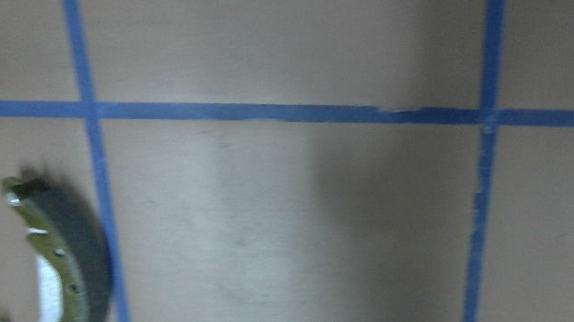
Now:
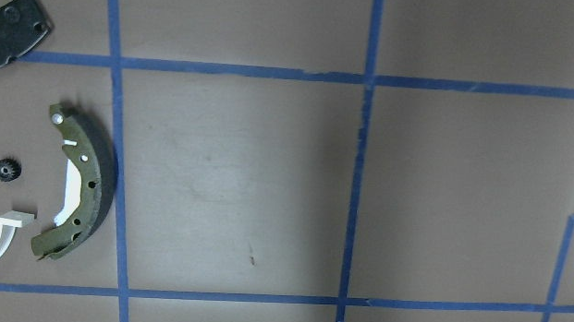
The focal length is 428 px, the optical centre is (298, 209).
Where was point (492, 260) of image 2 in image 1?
out of view
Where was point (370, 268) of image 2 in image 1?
out of view
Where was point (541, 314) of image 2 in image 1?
out of view
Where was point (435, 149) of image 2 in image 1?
out of view
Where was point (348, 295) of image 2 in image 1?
out of view
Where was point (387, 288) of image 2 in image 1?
out of view
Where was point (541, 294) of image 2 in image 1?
out of view
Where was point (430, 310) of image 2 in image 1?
out of view
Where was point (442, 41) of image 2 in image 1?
out of view
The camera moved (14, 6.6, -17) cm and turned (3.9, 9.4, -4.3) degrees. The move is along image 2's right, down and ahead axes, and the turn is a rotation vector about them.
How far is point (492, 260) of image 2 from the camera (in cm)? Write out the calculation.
Same point in image 1: out of view, so can't triangulate
Estimated depth ~ 48.5 cm
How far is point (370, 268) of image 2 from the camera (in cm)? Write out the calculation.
Same point in image 1: out of view, so can't triangulate
Estimated depth ~ 48.1 cm
